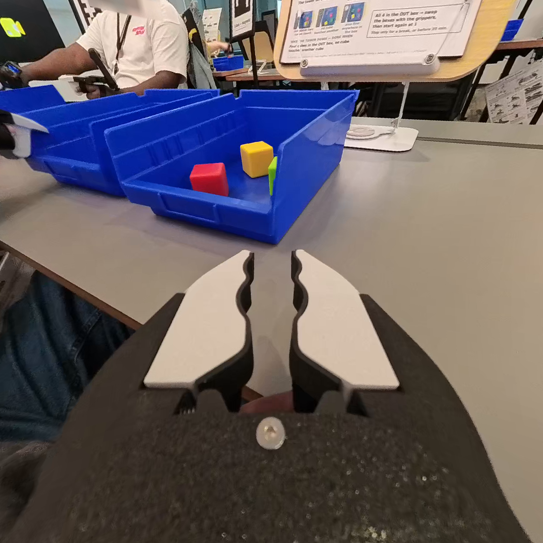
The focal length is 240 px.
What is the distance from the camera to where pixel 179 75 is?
113.5cm

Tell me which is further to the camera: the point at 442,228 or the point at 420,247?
the point at 442,228

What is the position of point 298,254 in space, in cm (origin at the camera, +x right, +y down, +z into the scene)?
(1.4, -0.9, 12.0)

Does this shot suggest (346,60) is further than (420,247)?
Yes

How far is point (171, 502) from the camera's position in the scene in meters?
0.041

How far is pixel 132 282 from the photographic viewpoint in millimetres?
230

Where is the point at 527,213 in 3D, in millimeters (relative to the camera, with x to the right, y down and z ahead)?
(297, -67, 270)

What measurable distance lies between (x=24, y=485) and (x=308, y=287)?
0.268 meters

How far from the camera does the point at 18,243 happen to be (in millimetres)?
290

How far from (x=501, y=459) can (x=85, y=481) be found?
17.7 cm

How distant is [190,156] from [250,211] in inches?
8.04

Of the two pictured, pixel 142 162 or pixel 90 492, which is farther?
pixel 142 162

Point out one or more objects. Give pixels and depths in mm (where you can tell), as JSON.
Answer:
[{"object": "green cube", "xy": [272, 174]}, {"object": "white stand", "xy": [384, 136], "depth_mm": 505}, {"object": "yellow cube", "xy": [256, 158], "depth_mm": 366}, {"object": "red cube", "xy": [209, 179], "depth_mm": 302}]

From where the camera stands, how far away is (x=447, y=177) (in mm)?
350

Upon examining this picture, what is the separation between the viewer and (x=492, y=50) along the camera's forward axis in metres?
0.315

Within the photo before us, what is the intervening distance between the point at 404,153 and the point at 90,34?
1663 millimetres

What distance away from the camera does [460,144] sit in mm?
448

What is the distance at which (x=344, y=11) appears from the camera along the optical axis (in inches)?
14.72
